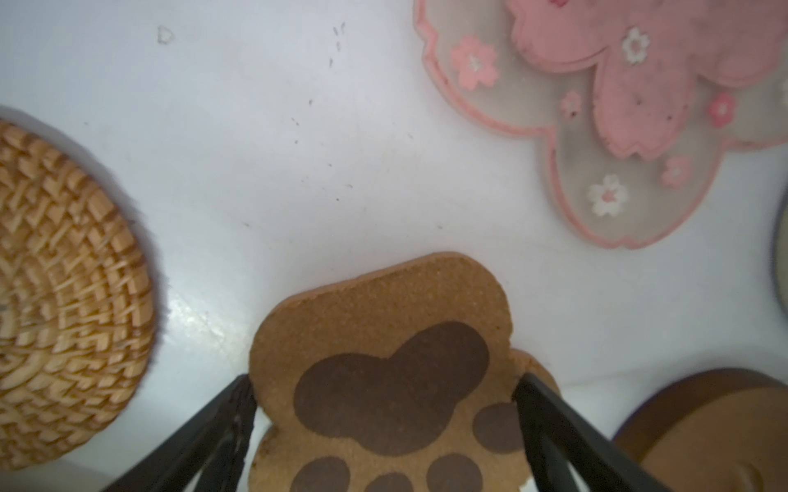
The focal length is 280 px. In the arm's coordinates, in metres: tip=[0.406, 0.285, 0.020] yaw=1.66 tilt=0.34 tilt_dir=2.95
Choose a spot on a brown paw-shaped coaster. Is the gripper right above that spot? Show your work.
Brown paw-shaped coaster: pixel (384, 307)
Going straight down, the gripper lands at: (380, 389)
Gap right in the picture ≈ 0.001 m
Gap up in the picture ≈ 0.028 m
Picture right, in the arm's axes = (cos(yaw), sin(yaw)) = (cos(1.66), sin(1.66)) = (-0.089, 0.996)
Picture up, in the arm's axes = (-sin(yaw), cos(yaw)) = (-0.996, -0.089)
Move = gap right × picture right + gap up × picture up = 0.001 × (-0.089, 0.996) + 0.028 × (-0.996, -0.089) = (-0.028, -0.001) m
Target = tip + move = (0.406, 0.285) + (-0.028, -0.001) = (0.378, 0.284) m
Distance to move = √((-0.028)² + (-0.001)²) = 0.028 m
Lined up (within 0.02 m)? 0.028 ≥ 0.02, so no
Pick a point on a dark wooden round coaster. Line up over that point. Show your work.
Dark wooden round coaster: pixel (704, 426)
Going straight down, the gripper lands at: (380, 389)
Gap right in the picture ≈ 0.125 m
Gap up in the picture ≈ -0.021 m
Picture right, in the arm's axes = (cos(yaw), sin(yaw)) = (cos(1.66), sin(1.66)) = (-0.089, 0.996)
Picture up, in the arm's axes = (-sin(yaw), cos(yaw)) = (-0.996, -0.089)
Move = gap right × picture right + gap up × picture up = 0.125 × (-0.089, 0.996) + (-0.021) × (-0.996, -0.089) = (0.010, 0.126) m
Target = tip + move = (0.406, 0.285) + (0.010, 0.126) = (0.416, 0.411) m
Distance to move = √(0.010² + 0.126²) = 0.126 m
Lined up before moving (within 0.02 m)? 0.126 ≥ 0.02, so no
